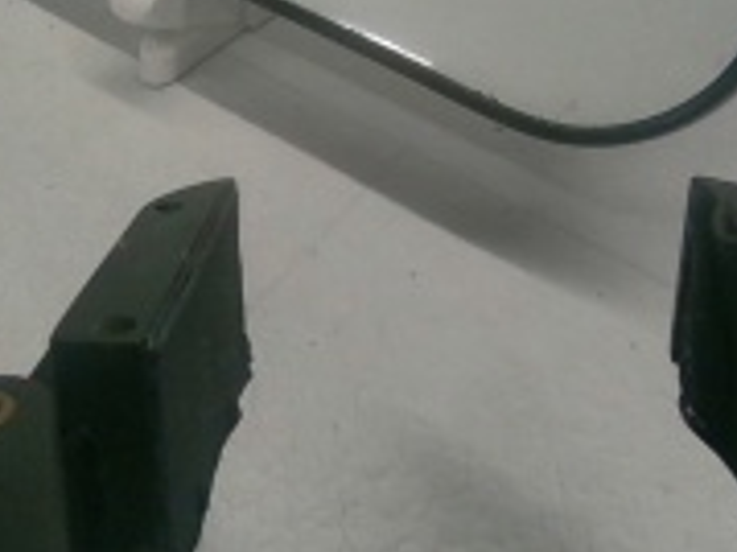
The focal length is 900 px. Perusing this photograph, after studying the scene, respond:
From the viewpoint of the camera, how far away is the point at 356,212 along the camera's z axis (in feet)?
0.580

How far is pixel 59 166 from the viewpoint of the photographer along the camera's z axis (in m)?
0.182

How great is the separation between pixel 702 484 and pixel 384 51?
3.60 inches

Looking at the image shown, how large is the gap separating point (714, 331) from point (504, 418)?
0.206ft

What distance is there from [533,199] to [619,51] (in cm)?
4.1

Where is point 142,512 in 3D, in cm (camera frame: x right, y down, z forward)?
(-1.8, 1.9, 7.3)

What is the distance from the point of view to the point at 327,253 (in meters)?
0.170

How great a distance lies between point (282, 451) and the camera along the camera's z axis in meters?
0.147

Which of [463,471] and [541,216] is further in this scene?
[541,216]

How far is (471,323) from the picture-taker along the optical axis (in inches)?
6.37

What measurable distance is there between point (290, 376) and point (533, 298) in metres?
0.047

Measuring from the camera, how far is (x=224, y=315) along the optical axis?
9.0 cm

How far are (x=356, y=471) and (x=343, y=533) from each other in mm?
10

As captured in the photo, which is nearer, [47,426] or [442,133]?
[47,426]

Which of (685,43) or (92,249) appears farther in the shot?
(92,249)

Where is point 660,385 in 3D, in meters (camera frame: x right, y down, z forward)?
(0.050, 0.019, 0.155)

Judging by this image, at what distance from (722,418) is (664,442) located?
5.9cm

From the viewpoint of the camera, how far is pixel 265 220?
0.175m

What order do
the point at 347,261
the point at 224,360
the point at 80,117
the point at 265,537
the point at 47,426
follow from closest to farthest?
the point at 47,426, the point at 224,360, the point at 265,537, the point at 347,261, the point at 80,117

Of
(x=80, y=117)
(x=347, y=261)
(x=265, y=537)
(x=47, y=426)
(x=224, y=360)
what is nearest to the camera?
(x=47, y=426)

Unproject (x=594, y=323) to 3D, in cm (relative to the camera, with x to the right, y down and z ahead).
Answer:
(4.1, 0.8, 16.2)

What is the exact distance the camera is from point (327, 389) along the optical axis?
6.06 inches

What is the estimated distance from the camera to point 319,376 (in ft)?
0.509
